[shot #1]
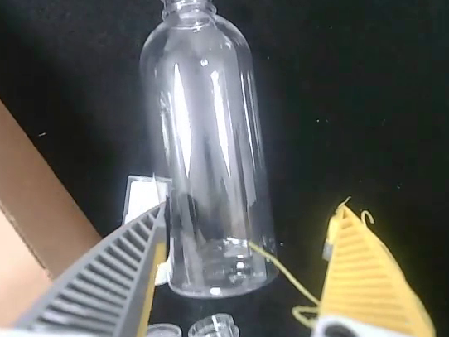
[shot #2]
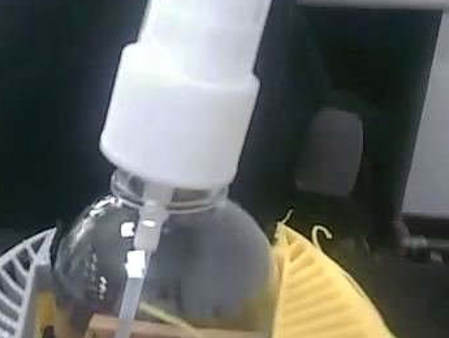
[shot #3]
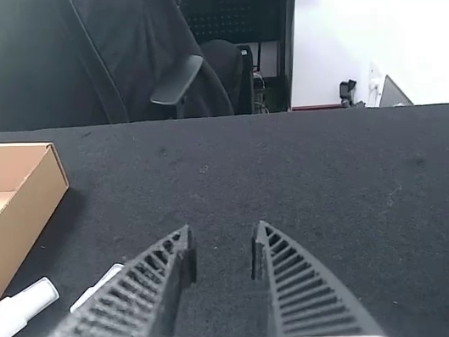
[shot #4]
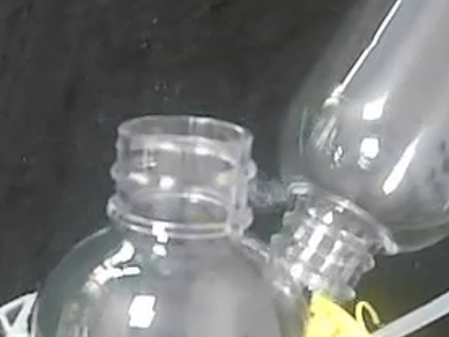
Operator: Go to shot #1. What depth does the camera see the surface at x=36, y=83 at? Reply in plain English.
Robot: 17.6 centimetres, roughly.
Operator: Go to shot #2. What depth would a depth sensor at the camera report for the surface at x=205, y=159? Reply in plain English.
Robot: Somewhere near 10.3 centimetres.
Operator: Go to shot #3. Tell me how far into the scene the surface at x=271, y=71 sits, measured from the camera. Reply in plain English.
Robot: Close to 159.4 centimetres.
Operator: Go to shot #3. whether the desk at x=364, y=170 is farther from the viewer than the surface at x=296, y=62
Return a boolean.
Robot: false
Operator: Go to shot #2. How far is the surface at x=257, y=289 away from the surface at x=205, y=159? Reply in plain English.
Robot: 2.7 centimetres
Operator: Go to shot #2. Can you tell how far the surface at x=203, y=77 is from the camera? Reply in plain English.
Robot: The camera is 9.8 centimetres from the surface at x=203, y=77.
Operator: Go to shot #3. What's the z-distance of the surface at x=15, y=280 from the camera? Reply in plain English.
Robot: That's 27.8 centimetres.
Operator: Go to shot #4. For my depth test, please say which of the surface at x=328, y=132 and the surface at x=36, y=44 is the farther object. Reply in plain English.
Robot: The surface at x=36, y=44, it's more distant.
